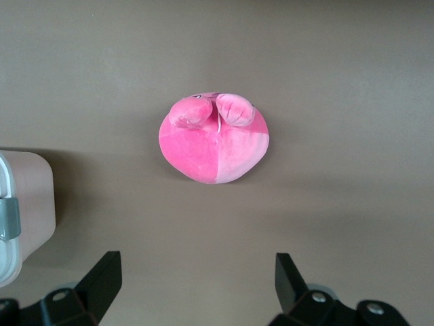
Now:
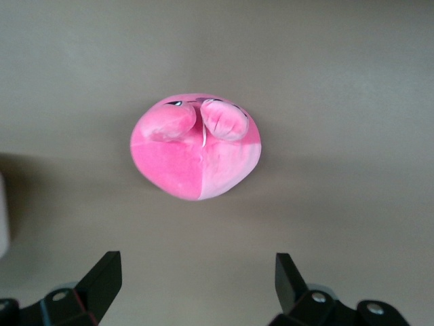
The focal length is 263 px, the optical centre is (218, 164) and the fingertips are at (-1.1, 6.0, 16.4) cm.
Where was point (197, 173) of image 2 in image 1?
[214, 155]
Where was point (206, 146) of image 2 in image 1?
[221, 132]
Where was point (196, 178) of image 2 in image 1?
[213, 160]
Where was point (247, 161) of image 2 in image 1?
[256, 147]
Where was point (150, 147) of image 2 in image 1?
[175, 136]
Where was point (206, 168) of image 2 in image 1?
[221, 150]
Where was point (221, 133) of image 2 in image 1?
[232, 119]
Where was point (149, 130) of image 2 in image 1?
[176, 117]
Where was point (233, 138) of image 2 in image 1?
[242, 123]
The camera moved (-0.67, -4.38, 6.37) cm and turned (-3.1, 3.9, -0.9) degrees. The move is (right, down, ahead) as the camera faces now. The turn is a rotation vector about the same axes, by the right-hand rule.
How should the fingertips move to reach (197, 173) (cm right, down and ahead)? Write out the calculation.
Same point in image 1: (214, 155)
Lens distortion: small
Without the rotation = (214, 155) rotated by (3.1, -3.9, 0.9) degrees = (196, 140)
Shift in y = 140 - 173 = -33 px
Pixels from centre = 140 - 164 = -24 px
Depth = (focal length * move down - pixels from centre * move ahead) / shift = (263 * (-4.38) - (-24) * 6.37) / (-33) = (-1151.94 - (-152.88)) / (-33) = -999.06 / (-33) = 30.3 cm
Right of the camera = (x - centre x) * depth / focal length = (197 - 218) * 30.3 / 263 = -2.4 cm
Down from the camera = (y - centre y) * depth / focal length = (173 - 164) * 30.3 / 263 = 1.0 cm
From the fingertips = (right, down, depth) - fingertips = (-2.4, 1.0, 30.3) - (-1.1, 6.0, 16.4) = (-1.3, -5.0, 13.9) cm
Would the fingertips close on that exact spot? no
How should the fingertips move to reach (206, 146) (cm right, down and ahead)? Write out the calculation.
Same point in image 1: (221, 132)
Lens distortion: small
Without the rotation = (221, 132) rotated by (3.1, -3.9, 0.9) degrees = (204, 117)
Shift in y = 117 - 146 = -29 px
Pixels from centre = 117 - 164 = -47 px
Depth = (focal length * move down - pixels from centre * move ahead) / shift = (263 * (-4.38) - (-47) * 6.37) / (-29) = (-1151.94 - (-299.39)) / (-29) = -852.55 / (-29) = 29.4 cm
Right of the camera = (x - centre x) * depth / focal length = (206 - 218) * 29.4 / 263 = -1.3 cm
Down from the camera = (y - centre y) * depth / focal length = (146 - 164) * 29.4 / 263 = -2.0 cm
From the fingertips = (right, down, depth) - fingertips = (-1.3, -2.0, 29.4) - (-1.1, 6.0, 16.4) = (-0.2, -8.0, 13.0) cm
Would the fingertips close on that exact spot? no
